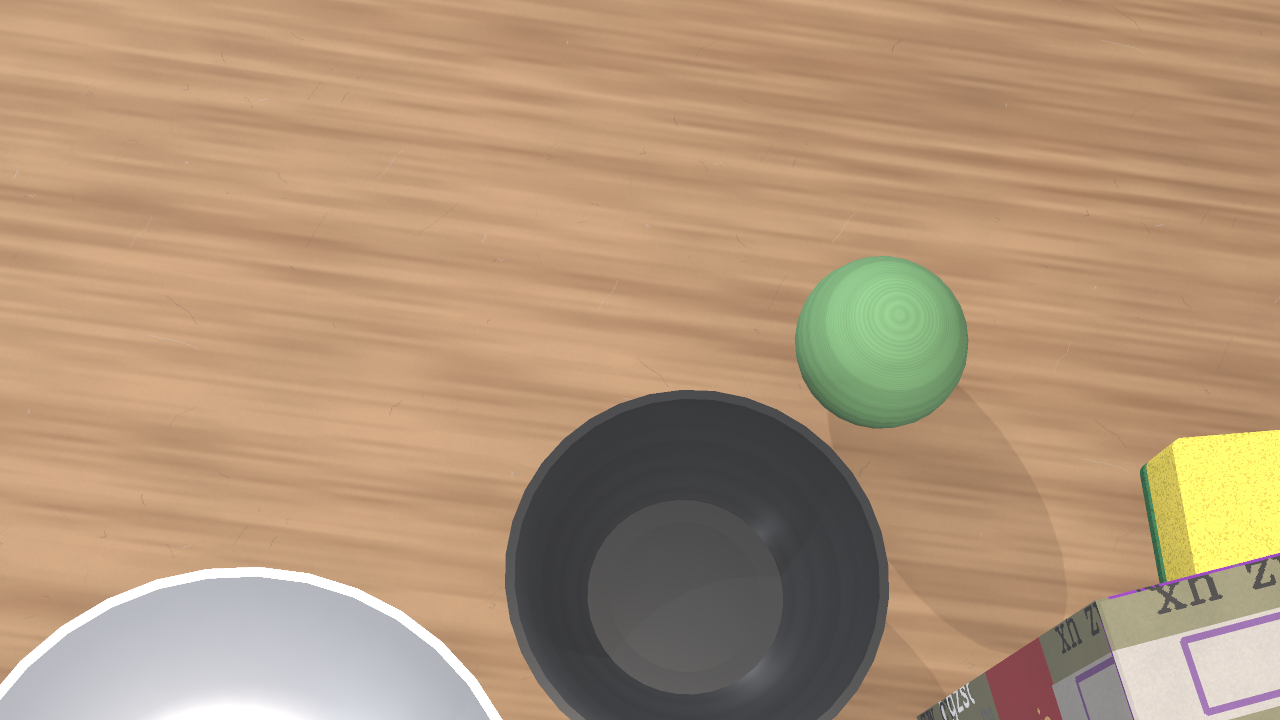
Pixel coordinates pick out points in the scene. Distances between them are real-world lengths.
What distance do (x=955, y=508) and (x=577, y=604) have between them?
0.133m

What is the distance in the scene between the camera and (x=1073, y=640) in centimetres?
55.5

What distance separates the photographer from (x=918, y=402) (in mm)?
707

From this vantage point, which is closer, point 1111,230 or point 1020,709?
point 1020,709

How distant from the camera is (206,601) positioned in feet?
2.210

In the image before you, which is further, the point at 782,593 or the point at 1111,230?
the point at 1111,230

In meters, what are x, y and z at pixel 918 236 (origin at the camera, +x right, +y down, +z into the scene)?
(0.097, -0.043, 0.769)

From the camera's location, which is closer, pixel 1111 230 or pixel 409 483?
pixel 409 483

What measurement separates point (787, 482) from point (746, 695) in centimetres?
7.0

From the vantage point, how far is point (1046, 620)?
0.732m

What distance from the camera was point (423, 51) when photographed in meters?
0.770

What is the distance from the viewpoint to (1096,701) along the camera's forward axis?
548 millimetres

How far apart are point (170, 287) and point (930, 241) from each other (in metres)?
0.261

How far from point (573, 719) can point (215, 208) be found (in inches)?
8.50

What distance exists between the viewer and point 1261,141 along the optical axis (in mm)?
794

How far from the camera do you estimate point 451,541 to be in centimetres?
71.9

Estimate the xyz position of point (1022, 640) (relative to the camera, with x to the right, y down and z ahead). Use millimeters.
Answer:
(127, 93, 729)

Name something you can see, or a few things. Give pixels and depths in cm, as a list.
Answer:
- ball (881, 342): 69.7 cm
